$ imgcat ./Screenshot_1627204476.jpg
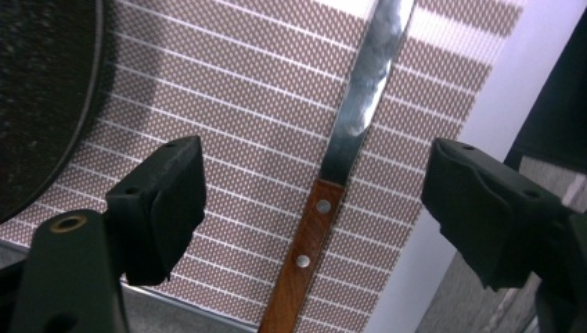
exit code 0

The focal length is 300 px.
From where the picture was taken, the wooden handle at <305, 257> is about 14.2 cm away.
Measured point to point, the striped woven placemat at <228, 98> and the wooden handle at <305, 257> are 8.1 cm apart.
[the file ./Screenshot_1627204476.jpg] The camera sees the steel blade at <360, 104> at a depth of 12.5 cm.
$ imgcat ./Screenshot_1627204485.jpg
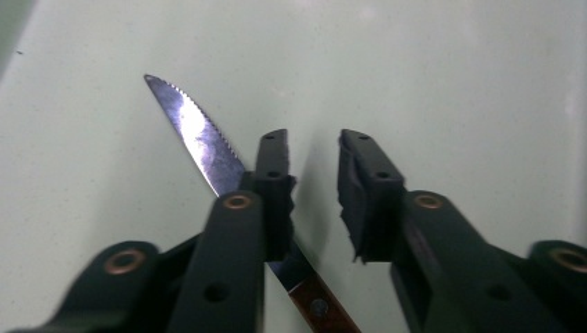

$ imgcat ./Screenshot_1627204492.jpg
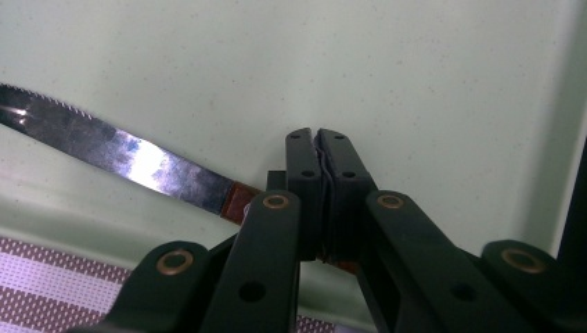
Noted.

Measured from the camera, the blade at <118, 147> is 10.6 cm away.
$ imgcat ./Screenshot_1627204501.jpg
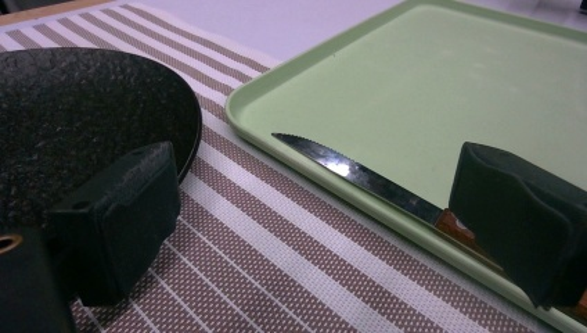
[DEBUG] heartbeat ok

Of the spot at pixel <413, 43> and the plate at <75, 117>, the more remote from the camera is the spot at pixel <413, 43>.
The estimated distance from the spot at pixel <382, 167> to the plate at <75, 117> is 19.1 cm.
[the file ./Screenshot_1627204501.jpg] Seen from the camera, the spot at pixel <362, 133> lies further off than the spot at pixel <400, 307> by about 7.6 cm.
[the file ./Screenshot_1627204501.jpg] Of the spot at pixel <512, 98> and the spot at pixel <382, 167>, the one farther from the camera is the spot at pixel <512, 98>.
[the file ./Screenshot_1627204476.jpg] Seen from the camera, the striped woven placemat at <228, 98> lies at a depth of 13.0 cm.
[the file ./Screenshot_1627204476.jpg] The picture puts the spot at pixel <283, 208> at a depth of 14.1 cm.
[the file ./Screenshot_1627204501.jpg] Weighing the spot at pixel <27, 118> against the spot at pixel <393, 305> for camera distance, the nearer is the spot at pixel <393, 305>.
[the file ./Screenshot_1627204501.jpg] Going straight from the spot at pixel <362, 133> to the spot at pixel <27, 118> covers 20.7 cm.
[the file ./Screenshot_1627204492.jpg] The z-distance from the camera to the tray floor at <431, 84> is 11.6 cm.
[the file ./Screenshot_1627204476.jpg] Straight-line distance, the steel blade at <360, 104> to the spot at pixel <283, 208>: 5.8 cm.
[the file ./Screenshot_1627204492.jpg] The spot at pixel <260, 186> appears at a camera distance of 10.9 cm.
